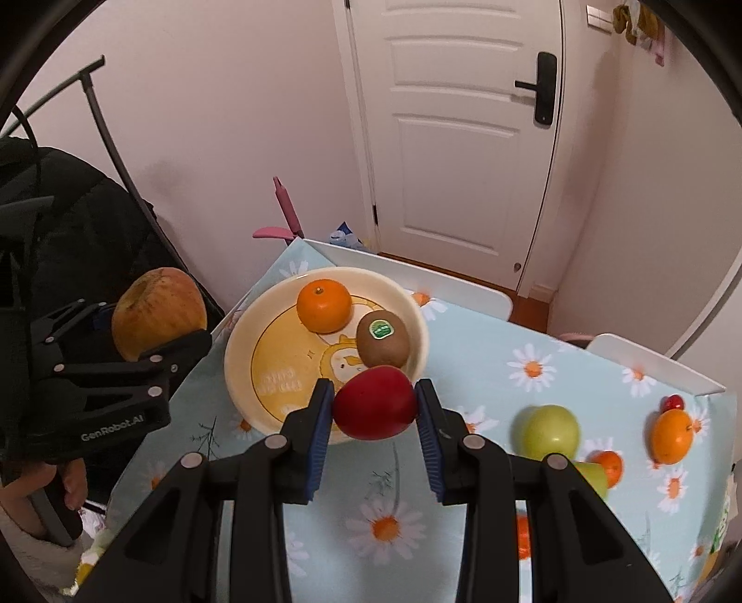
> Someone ordered these by distance from the lens, farthest first: the kiwi, then the small red fruit at (377,405). Is that correct or wrong?
Correct.
> Counting objects from the left edge of the photo, would the green apple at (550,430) be counted before the kiwi?
No.
> After mirroring the image left-to-right, would the small red fruit at (377,405) sit to the left or right of the green apple?
Right.
> If the items were listed from top to bottom as they appear in the image, would the small red fruit at (377,405) come after the orange at (323,304)?
Yes.
